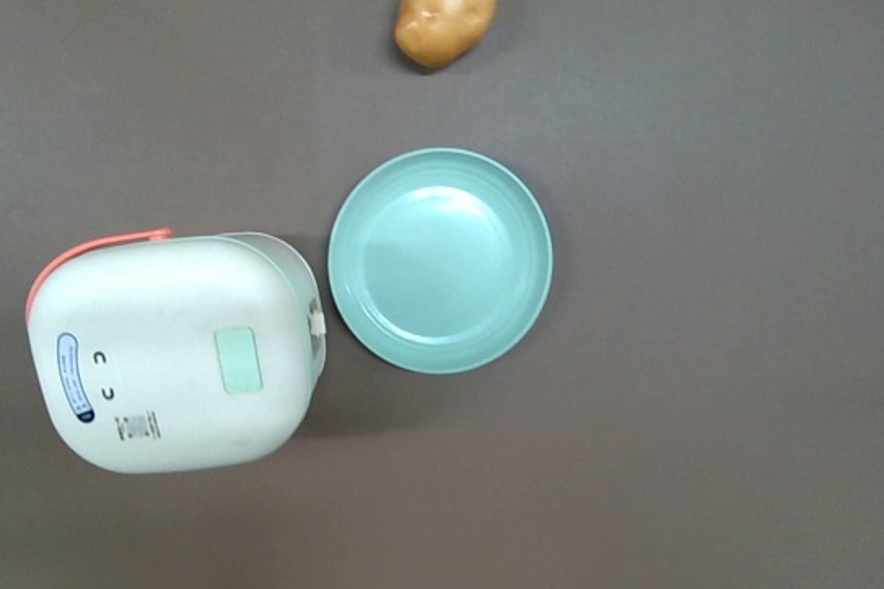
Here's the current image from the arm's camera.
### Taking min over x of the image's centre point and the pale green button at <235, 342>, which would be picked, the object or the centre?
the object

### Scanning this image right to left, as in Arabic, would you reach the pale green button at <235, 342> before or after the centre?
after

